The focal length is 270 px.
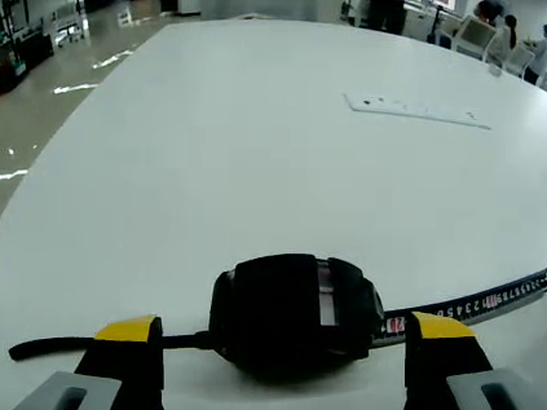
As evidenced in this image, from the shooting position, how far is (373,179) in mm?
269

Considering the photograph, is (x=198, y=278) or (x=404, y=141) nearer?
(x=198, y=278)

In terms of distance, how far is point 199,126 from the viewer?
31.7 cm

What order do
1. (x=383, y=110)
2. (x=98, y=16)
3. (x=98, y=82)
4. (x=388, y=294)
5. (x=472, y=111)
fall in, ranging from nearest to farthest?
1. (x=388, y=294)
2. (x=383, y=110)
3. (x=472, y=111)
4. (x=98, y=82)
5. (x=98, y=16)

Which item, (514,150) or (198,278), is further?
(514,150)

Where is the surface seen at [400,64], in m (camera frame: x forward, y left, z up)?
(0.536, -0.297, 0.332)

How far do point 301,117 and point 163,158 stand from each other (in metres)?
0.178

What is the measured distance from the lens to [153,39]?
589 millimetres

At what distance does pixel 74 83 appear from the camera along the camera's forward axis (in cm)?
227.2

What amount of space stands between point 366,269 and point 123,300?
188 mm

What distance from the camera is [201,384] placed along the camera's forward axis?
143 millimetres

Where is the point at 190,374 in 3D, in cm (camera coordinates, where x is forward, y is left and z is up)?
(14.8, 5.5, -11.0)

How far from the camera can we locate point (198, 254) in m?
0.206

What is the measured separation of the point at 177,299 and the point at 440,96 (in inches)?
21.53

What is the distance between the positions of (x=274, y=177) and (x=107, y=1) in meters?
6.652

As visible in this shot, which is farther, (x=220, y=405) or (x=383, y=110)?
(x=383, y=110)

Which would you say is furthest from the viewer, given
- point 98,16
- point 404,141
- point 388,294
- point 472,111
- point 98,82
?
point 98,16

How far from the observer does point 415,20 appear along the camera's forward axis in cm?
237.8

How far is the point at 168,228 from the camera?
0.220 meters

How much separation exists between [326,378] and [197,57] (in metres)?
0.551

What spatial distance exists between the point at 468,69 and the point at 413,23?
266.7cm

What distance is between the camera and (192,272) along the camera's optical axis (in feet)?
0.644

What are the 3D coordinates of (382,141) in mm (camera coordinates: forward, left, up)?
(314, -134, 78)
